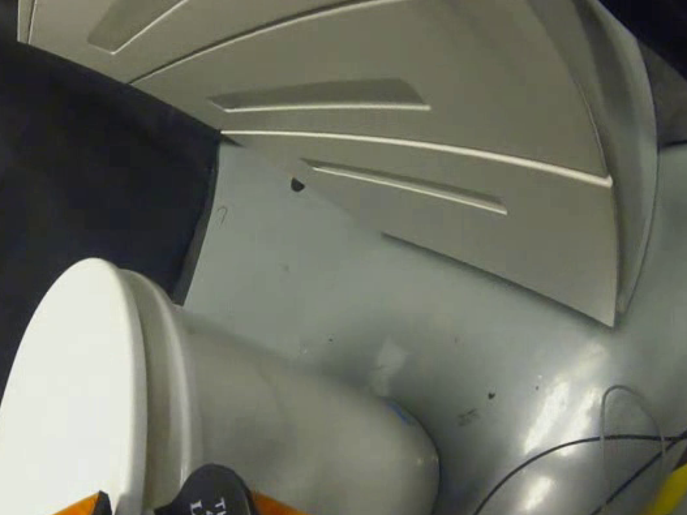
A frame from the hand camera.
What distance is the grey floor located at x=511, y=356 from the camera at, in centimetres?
approximately 44.7 centimetres
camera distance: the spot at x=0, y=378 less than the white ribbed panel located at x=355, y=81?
no
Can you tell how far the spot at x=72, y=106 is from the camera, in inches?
approximately 32.6 inches
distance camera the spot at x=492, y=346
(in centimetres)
approximately 46.4 centimetres
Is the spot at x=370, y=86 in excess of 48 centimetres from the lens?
no
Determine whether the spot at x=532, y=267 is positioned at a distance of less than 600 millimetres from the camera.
yes
